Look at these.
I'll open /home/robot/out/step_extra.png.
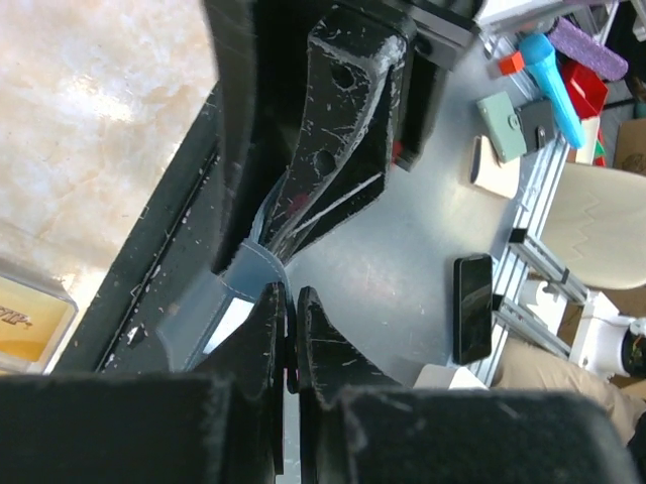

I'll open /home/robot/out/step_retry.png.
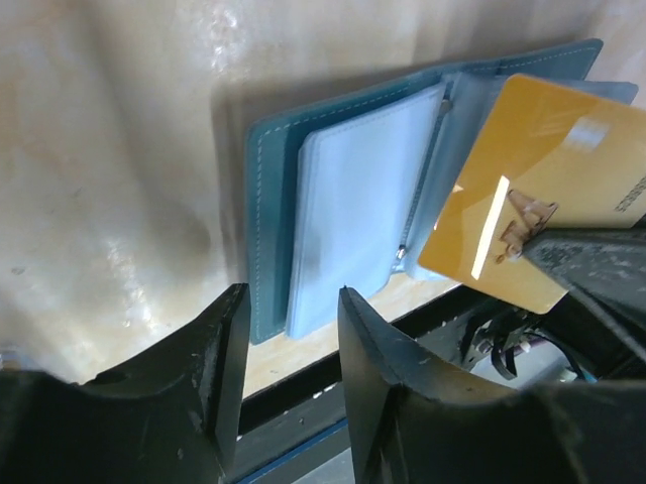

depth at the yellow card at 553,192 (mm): 144
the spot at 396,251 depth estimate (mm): 195
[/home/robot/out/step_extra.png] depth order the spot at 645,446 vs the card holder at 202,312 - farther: spot at 645,446
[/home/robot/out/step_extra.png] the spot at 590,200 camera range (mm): 1348
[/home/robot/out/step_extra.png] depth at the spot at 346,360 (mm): 84
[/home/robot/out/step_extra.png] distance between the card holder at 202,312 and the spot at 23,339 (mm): 262
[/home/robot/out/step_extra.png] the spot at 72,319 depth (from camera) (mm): 356
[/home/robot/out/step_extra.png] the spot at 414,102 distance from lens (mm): 158
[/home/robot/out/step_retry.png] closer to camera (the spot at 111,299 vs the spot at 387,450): spot at 387,450
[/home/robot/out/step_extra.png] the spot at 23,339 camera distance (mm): 334
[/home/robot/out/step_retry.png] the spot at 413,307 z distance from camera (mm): 267
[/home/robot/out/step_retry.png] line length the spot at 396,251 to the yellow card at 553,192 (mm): 69
